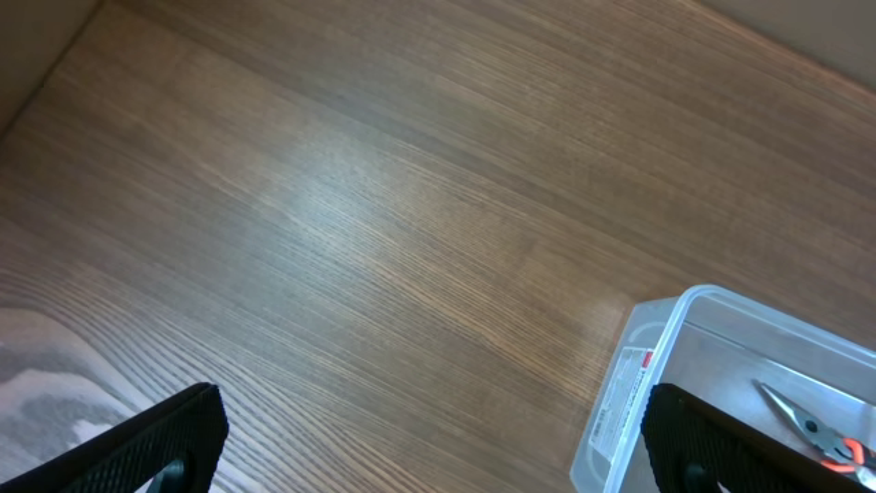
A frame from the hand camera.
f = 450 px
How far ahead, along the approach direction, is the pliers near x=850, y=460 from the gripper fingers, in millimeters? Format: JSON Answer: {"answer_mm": 173}
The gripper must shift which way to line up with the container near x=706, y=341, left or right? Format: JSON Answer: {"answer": "right"}
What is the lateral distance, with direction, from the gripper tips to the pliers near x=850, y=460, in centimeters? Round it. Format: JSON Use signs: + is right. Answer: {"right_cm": 33}
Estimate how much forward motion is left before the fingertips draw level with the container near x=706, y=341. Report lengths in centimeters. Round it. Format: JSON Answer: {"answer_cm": 23}
